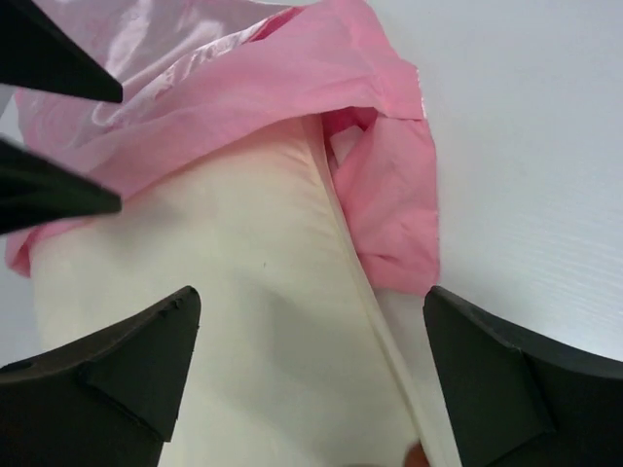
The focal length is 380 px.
<question>fingertips to the pillow at x=243, y=292, forward component along the tool axis only?</question>
<answer>Looks like 50 millimeters.</answer>
<question>Do we move right or left to line up with the pillow at x=243, y=292?</question>
<answer>Hmm, left.</answer>
